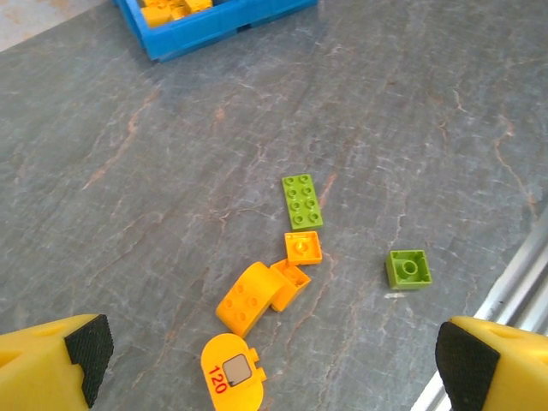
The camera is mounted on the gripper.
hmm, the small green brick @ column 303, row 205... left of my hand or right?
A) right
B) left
A)

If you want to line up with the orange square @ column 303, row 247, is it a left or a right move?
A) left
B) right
B)

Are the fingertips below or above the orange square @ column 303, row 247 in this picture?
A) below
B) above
A)

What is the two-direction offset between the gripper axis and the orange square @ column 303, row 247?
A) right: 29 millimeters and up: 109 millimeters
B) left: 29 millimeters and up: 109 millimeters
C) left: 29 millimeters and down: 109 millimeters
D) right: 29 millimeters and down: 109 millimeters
D)

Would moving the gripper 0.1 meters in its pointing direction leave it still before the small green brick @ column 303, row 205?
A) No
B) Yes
B)

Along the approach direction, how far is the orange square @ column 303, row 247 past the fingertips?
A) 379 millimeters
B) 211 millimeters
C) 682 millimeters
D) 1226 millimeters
B)

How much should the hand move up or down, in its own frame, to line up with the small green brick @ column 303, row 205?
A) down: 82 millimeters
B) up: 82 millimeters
A)

